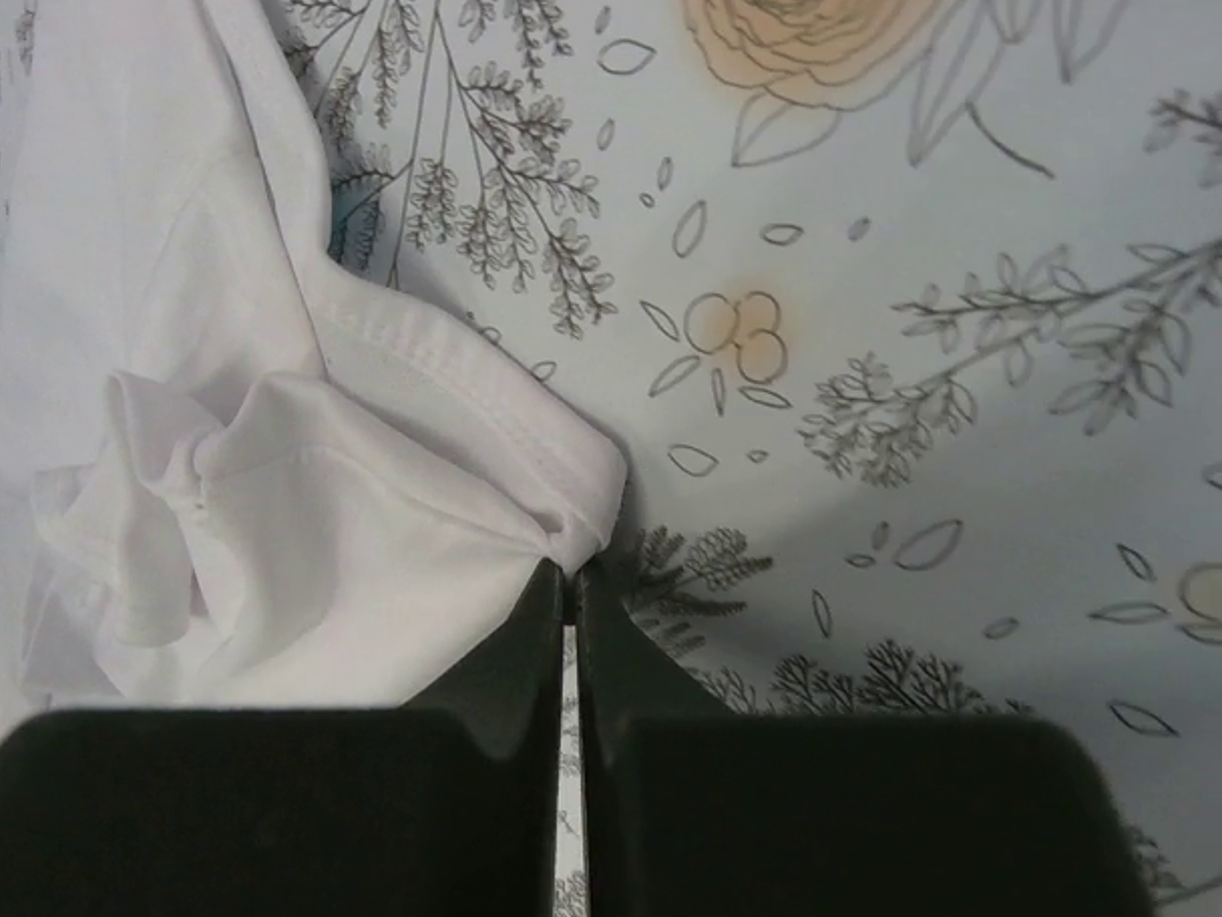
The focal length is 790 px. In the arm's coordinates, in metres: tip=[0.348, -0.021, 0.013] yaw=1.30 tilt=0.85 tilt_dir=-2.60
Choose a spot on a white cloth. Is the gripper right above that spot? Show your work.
White cloth: pixel (214, 523)
Spot straight below the gripper: (586, 567)
Gap right in the picture ~ -0.081 m
Gap up in the picture ~ -0.002 m
Picture right, in the arm's axes = (cos(yaw), sin(yaw)) = (cos(1.30), sin(1.30)) = (0.267, 0.964)
Picture up, in the arm's axes = (-sin(yaw), cos(yaw)) = (-0.964, 0.267)
Move = gap right * picture right + gap up * picture up = -0.081 * (0.267, 0.964) + (-0.002) * (-0.964, 0.267) = (-0.020, -0.079) m
Goal = tip + move = (0.348, -0.021) + (-0.020, -0.079) = (0.328, -0.100) m
Length of the move = sqrt((-0.020)**2 + (-0.079)**2) = 0.081 m
Lined up (within 0.02 m)? 0.081 >= 0.02, so no
